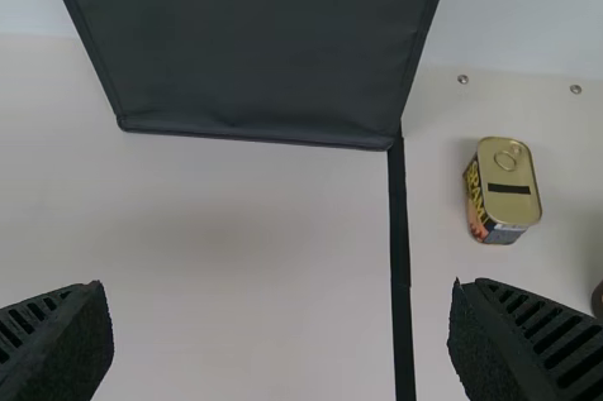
Question: Check the length of the tin @ x=499, y=175.
Options: 0.07 m | 0.11 m
Answer: 0.11 m

Question: Using depth, how far is the black strip @ x=398, y=213 from the tin @ x=499, y=175?
Options: 0.05 m | 0.07 m | 0.04 m | 0.10 m
Answer: 0.10 m

Question: To pick up the tin @ x=499, y=175, how wide is it across?
Options: 0.03 m | 0.06 m
Answer: 0.06 m

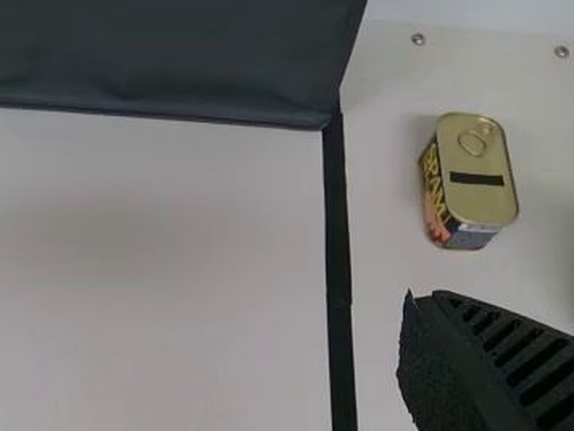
Question: Using depth, how far is the tin @ x=471, y=202 from the black strip @ x=334, y=167?
Options: 0.06 m | 0.12 m | 0.03 m
Answer: 0.12 m

